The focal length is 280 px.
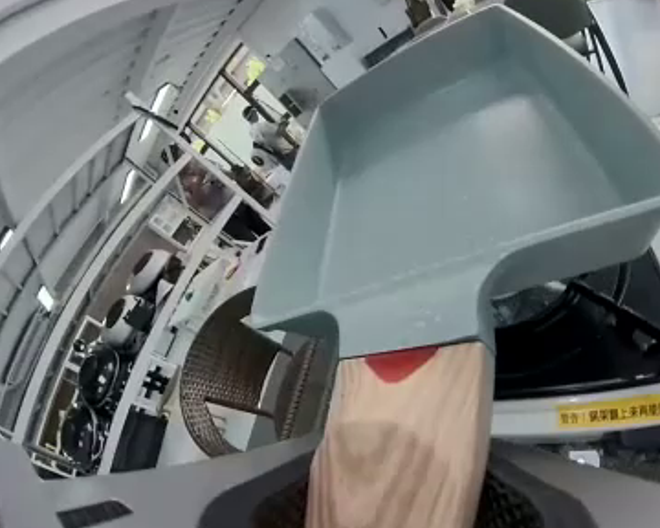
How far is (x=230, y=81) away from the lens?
15.684 ft

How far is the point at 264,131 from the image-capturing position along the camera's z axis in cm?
375.8

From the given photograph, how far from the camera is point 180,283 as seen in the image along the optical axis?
1.50 m

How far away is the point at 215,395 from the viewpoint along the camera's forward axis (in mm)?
804

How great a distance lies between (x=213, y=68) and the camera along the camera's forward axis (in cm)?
461.1

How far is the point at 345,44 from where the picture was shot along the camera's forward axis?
3427mm

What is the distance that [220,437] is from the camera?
684 millimetres

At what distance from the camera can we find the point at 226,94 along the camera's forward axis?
16.628ft

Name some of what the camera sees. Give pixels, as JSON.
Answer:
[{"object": "square grey-blue frying pan", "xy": [470, 175]}]
